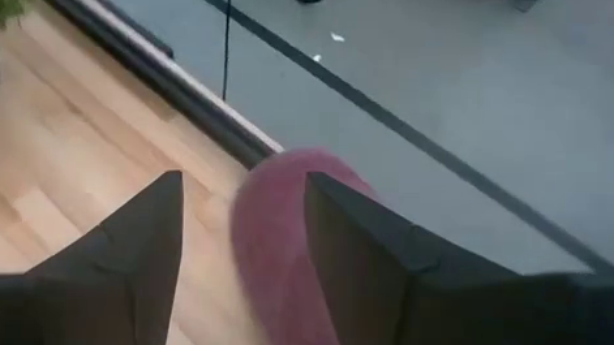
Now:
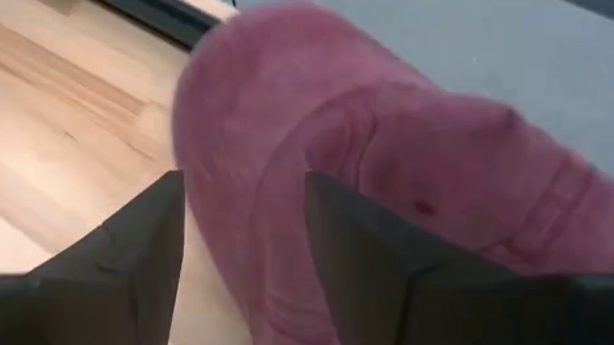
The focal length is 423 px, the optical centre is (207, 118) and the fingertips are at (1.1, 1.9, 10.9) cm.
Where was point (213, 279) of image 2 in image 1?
[255, 329]
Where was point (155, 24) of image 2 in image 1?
[229, 142]
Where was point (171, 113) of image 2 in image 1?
[232, 205]
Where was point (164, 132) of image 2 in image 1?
[224, 215]
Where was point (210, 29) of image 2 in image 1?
[268, 156]
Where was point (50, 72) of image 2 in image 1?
[147, 156]
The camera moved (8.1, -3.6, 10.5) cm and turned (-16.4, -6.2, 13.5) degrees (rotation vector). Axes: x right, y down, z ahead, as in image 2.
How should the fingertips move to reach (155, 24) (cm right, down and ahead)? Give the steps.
Match in image 1: (229, 142)
Lens distortion: small
Corrected for the turn = (229, 142) rotated by (16.4, 6.2, -13.5) degrees = (267, 8)
Disparity in x = 267 - 155 = 112 px
Pixels from centre = 267 - 207 = 60 px
Depth = (focal length * move right - pixels from centre * move ahead) / disparity = (423 * 8.1 - 60 * 10.5) / 112 = (3426.3 - 630) / 112 = 2796.3 / 112 = 25.0 cm
Right of the camera = (x - centre x) * depth / focal length = (155 - 207) * 25.0 / 423 = -3.1 cm
Down from the camera = (y - centre y) * depth / focal length = (24 - 118) * 25.0 / 423 = -5.6 cm
Offset = (right, down, depth) - fingertips = (-3.1, -5.6, 25.0) - (1.1, 1.9, 10.9) = (-4.2, -7.5, 14.1) cm
Between the fingers? no
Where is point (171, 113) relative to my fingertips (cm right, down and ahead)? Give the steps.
Match in image 1: (232, 205)
Lens distortion: small
Corrected for the turn = (232, 205) rotated by (16.4, 6.2, -13.5) degrees = (283, 70)
Disparity in x = 283 - 171 = 112 px
Pixels from centre = 283 - 207 = 76 px
Depth = (focal length * move right - pixels from centre * move ahead) / disparity = (423 * 8.1 - 76 * 10.5) / 112 = (3426.3 - 798) / 112 = 2628.3 / 112 = 23.5 cm
Right of the camera = (x - centre x) * depth / focal length = (171 - 207) * 23.5 / 423 = -2.0 cm
Down from the camera = (y - centre y) * depth / focal length = (113 - 118) * 23.5 / 423 = -0.3 cm
Offset = (right, down, depth) - fingertips = (-2.0, -0.3, 23.5) - (1.1, 1.9, 10.9) = (-3.1, -2.2, 12.6) cm
Between the fingers? no
